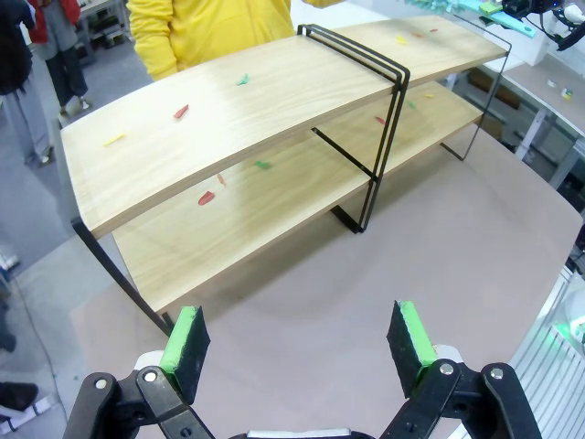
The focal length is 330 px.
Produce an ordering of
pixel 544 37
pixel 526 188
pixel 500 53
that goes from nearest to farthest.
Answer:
pixel 500 53 → pixel 526 188 → pixel 544 37

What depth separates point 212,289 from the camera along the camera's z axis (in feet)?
1.935

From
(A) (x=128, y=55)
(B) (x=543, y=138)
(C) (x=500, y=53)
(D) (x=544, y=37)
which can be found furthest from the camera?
(A) (x=128, y=55)

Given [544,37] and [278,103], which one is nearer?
[278,103]

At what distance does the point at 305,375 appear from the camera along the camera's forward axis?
1.652 feet

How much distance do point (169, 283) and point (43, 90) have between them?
3.439 metres

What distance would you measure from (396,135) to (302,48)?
0.261 metres

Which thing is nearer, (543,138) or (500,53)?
(500,53)

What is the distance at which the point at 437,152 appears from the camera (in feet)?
2.712

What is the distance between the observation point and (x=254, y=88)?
379 mm

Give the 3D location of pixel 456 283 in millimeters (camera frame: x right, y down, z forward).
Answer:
(329, 117, 602)

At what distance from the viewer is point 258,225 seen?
48.1cm

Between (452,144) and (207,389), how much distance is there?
85.2 cm

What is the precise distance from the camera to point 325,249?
646 mm

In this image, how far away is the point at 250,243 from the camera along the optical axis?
462mm

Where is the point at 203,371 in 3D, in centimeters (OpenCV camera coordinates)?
(-14.8, 24.4, 50.1)

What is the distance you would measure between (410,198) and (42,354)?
180.0 centimetres

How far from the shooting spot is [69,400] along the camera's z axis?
1149 millimetres

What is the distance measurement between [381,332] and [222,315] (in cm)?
28.1

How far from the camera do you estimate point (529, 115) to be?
2407mm

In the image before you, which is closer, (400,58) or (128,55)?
(400,58)

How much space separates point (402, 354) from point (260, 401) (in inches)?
17.34

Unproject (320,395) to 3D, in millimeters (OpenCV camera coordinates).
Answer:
(45, 275, 483)
